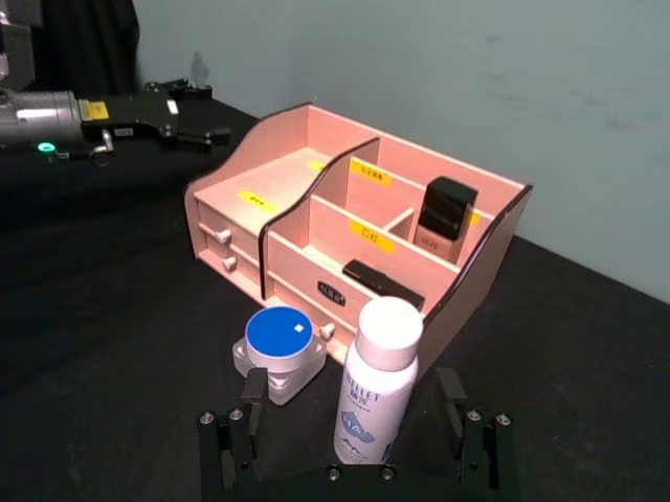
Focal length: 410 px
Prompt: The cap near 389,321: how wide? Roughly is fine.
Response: 32 millimetres

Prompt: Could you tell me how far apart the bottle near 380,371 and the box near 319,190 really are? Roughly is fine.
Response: 220 millimetres

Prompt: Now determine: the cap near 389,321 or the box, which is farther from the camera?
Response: the box

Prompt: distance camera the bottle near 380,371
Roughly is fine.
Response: 227 millimetres

